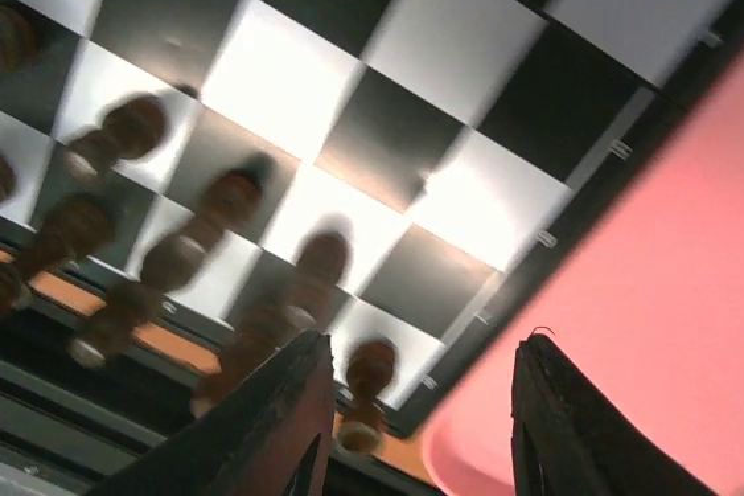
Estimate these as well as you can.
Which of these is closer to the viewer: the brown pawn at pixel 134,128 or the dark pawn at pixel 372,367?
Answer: the brown pawn
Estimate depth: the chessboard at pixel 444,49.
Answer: approx. 12.6 cm
